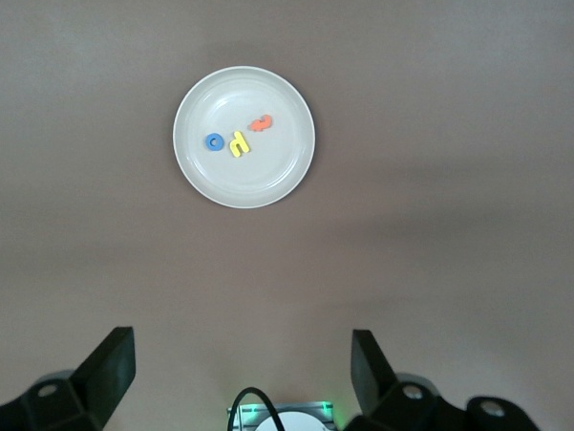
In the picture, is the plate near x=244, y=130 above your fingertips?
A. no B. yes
B
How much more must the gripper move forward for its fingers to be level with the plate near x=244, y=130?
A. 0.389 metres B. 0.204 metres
A
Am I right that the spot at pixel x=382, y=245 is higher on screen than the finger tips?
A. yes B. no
A
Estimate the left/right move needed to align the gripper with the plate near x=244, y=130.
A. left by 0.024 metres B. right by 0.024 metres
A
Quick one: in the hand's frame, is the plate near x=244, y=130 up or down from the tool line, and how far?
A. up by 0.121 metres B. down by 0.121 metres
A
